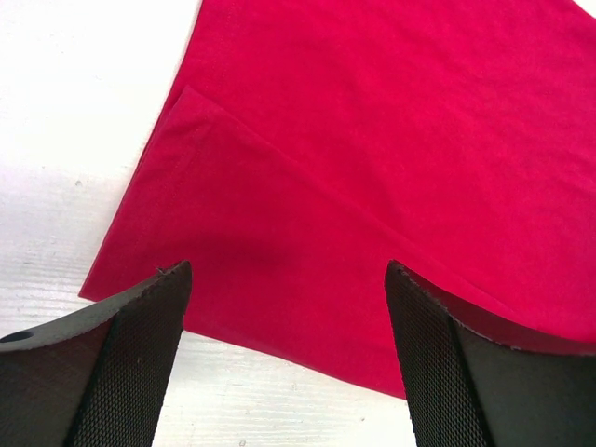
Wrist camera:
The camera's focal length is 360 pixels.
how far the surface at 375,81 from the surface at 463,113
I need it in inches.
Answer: 2.9
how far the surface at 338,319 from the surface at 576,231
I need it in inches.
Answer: 9.1
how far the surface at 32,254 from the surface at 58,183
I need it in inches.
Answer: 1.5
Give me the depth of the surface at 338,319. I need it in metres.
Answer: 0.240
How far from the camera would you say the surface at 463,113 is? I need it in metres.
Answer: 0.260
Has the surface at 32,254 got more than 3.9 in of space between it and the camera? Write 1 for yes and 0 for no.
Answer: 1
